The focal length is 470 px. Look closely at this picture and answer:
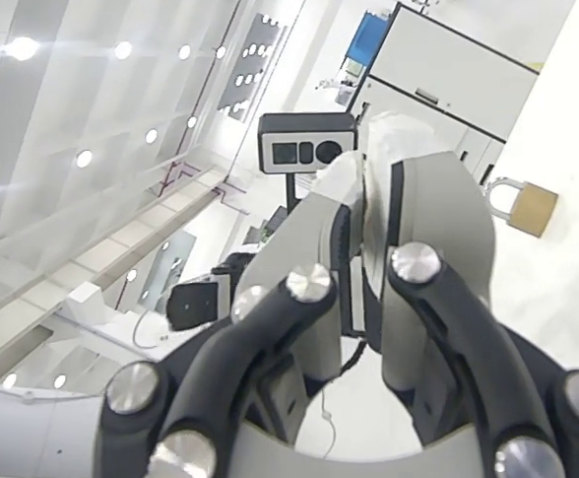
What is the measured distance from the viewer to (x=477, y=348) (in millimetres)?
74

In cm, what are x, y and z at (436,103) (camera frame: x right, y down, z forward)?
(79.7, -71.2, 240.5)

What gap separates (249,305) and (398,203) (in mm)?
37

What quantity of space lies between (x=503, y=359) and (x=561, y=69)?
1.797 ft

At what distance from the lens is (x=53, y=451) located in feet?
1.844

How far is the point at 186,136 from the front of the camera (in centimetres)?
669.5

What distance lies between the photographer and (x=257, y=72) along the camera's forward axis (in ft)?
20.751

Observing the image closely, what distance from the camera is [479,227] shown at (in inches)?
3.84

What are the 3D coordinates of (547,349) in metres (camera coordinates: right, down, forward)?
(0.199, 0.086, 0.361)

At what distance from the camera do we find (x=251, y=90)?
6409mm

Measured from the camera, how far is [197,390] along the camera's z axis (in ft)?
0.244

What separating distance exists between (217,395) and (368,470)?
0.077 ft

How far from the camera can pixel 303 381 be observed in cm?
9.2

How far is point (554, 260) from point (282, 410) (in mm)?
377

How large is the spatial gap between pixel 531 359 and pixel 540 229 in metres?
0.399

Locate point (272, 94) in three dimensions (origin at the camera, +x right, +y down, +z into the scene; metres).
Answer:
(-0.224, -1.978, 6.356)

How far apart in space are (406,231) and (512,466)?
50 mm

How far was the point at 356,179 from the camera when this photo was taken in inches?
4.55
